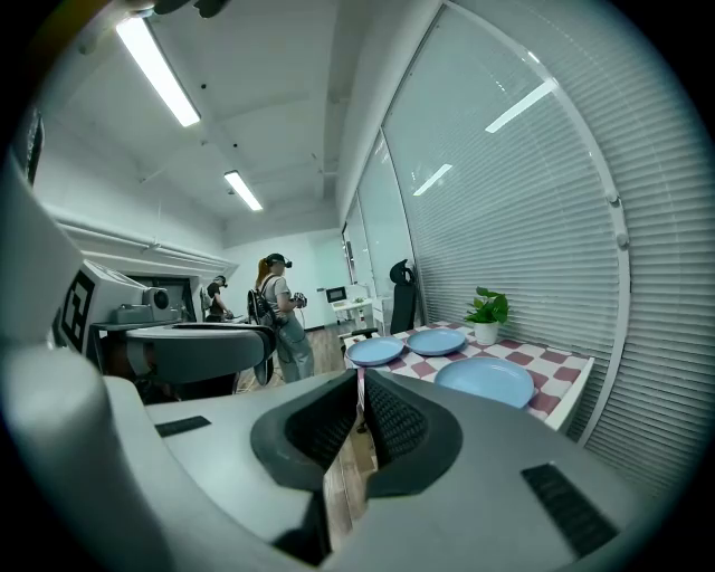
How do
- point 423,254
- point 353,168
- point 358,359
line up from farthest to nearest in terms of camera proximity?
point 353,168 > point 423,254 > point 358,359

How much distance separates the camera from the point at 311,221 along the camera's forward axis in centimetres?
407.0

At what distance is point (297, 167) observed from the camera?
2.771 meters

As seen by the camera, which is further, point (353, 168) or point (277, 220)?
point (277, 220)

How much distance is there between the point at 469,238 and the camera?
706 mm

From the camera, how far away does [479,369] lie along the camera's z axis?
0.404 metres

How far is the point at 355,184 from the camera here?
2.171 meters

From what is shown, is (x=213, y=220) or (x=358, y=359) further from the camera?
(x=213, y=220)

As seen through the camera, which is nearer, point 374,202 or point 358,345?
point 358,345

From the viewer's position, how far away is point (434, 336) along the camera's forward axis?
739 mm

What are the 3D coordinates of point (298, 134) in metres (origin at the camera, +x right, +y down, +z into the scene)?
(-0.934, -2.333, 2.008)

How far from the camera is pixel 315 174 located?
3.132 m

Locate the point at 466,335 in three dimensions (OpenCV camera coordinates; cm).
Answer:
(49.1, 23.1, 68.3)

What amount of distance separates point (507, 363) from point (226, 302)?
16.667ft

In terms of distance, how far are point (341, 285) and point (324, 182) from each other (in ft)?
8.147

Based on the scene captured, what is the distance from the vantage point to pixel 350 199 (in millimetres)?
2609

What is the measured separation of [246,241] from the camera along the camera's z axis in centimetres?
379.9

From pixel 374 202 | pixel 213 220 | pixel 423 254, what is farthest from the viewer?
pixel 213 220

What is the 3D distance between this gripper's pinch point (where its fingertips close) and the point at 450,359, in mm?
576

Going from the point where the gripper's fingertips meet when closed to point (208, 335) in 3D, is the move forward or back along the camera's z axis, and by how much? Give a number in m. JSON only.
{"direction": "back", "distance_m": 0.031}

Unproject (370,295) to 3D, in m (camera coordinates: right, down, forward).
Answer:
(0.173, 0.158, 2.627)

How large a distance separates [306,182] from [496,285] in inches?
156.60

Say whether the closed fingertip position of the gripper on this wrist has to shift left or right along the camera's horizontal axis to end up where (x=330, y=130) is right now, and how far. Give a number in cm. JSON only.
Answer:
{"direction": "left", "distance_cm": 45.1}

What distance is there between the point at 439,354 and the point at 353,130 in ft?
8.440

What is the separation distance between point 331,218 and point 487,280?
4100 millimetres

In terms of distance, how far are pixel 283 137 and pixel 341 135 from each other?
0.937m

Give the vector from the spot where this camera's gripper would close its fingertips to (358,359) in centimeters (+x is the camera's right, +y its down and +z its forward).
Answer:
(0.2, 26.1, 57.7)
